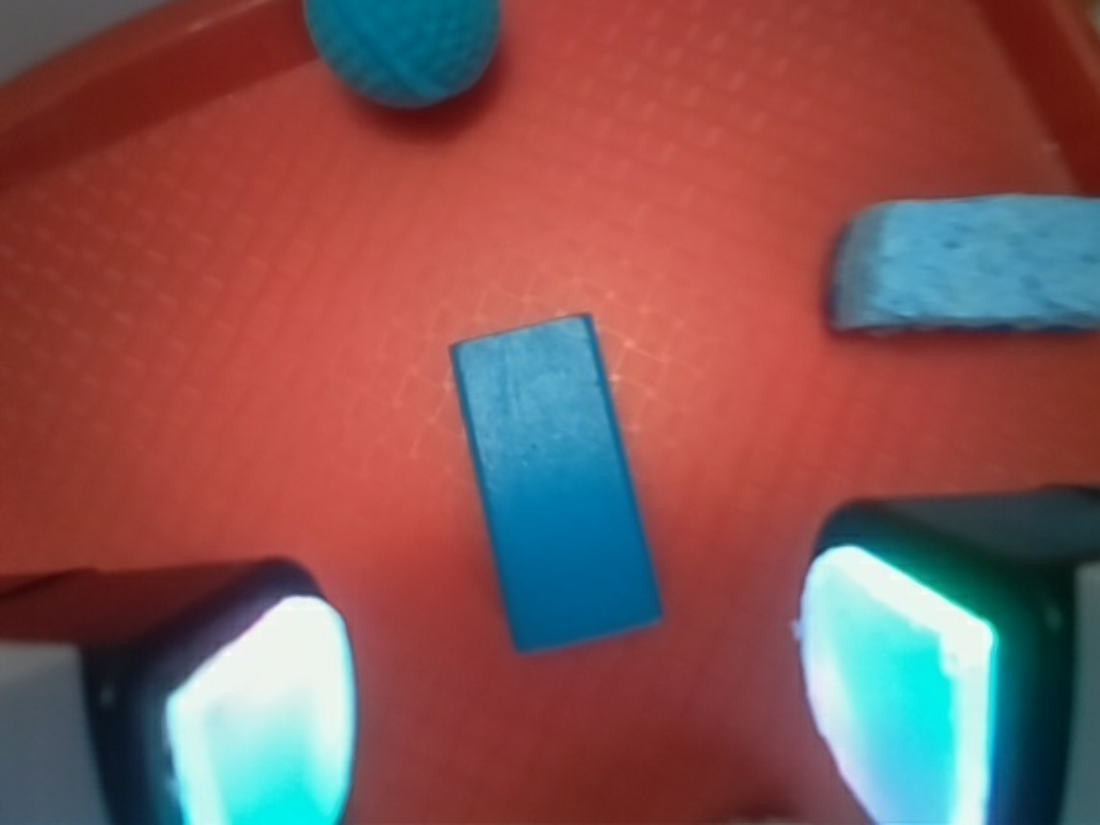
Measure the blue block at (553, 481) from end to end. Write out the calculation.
Actual size ~ 6.0 cm
Opposite edges: (517, 331), (592, 639)
Size in pixels = sqrt((592 - 517)**2 + (639 - 331)**2) = 317 px
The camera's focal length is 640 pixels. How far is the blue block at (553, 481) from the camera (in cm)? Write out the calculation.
Depth = focal length * actual size / size in pixels = 640 * 6.0 / 317 = 12.1 cm
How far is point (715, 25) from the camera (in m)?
0.15
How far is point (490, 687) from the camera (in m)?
0.13
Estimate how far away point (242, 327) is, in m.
0.14
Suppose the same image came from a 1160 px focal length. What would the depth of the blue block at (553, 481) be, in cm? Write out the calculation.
Depth = focal length * actual size / size in pixels = 1160 * 6.0 / 317 = 22.0 cm
